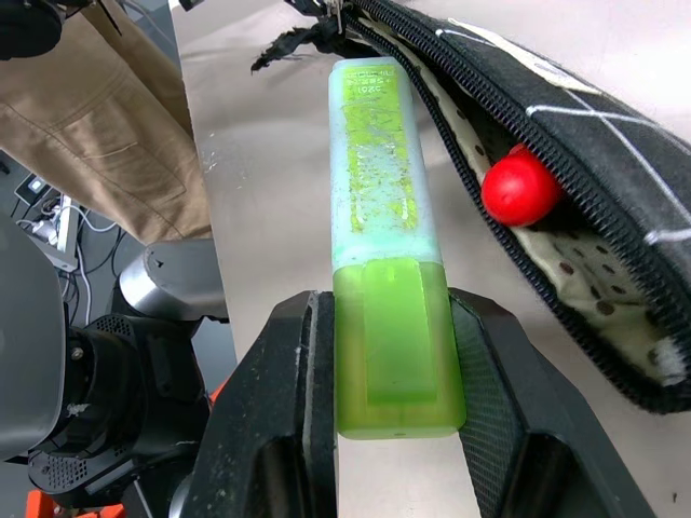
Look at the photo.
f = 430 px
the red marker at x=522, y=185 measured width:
1.8 centimetres.
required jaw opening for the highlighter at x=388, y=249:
2.4 centimetres.
